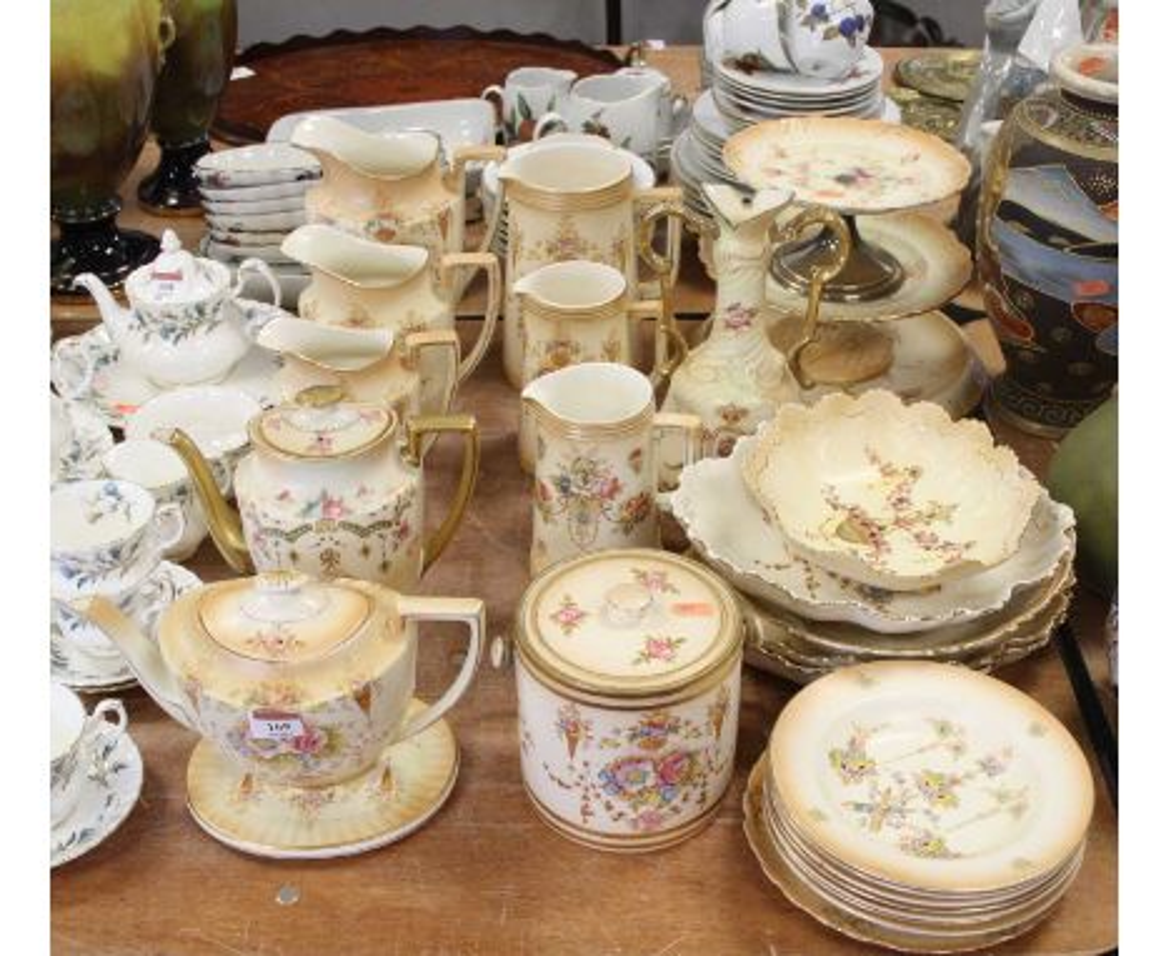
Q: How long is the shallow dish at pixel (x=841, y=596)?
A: 0.9ft
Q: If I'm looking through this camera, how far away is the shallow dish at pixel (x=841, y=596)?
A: 5.1ft
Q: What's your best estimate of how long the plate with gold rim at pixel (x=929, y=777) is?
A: 0.7ft
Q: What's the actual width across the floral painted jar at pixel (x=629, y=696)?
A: 0.5ft
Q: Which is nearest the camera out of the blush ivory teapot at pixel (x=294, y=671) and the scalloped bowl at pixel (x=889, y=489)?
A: The blush ivory teapot
